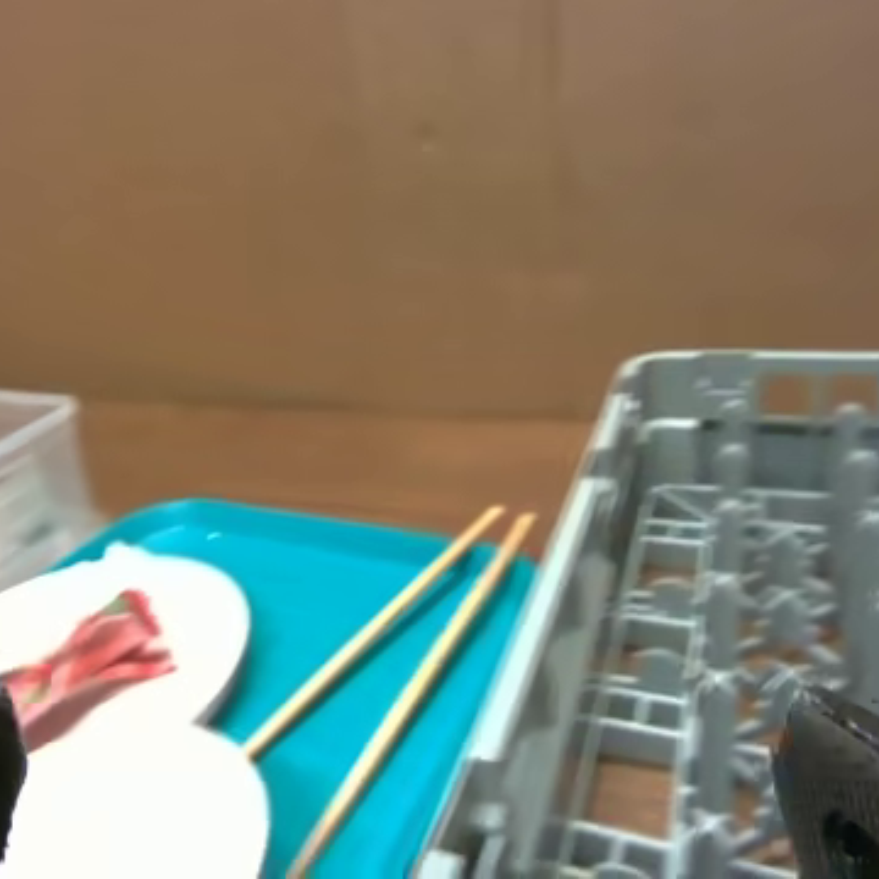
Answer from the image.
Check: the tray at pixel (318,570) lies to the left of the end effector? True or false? true
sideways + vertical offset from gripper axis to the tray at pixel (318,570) 5.0 cm left and 20.6 cm down
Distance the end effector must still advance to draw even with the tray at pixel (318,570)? 33.8 cm
